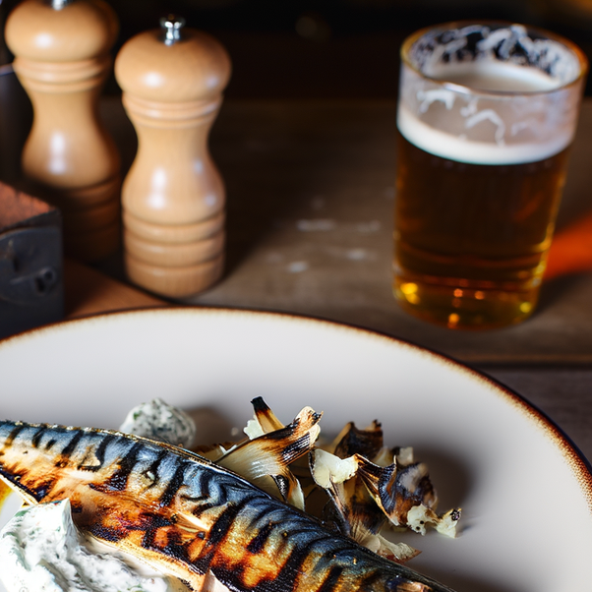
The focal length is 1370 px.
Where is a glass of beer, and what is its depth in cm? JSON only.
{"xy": [480, 167], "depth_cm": 54.5}
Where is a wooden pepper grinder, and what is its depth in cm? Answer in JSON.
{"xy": [173, 157], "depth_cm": 58.9}
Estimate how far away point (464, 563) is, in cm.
43.6
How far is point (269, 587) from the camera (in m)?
0.404
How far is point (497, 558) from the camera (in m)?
0.435
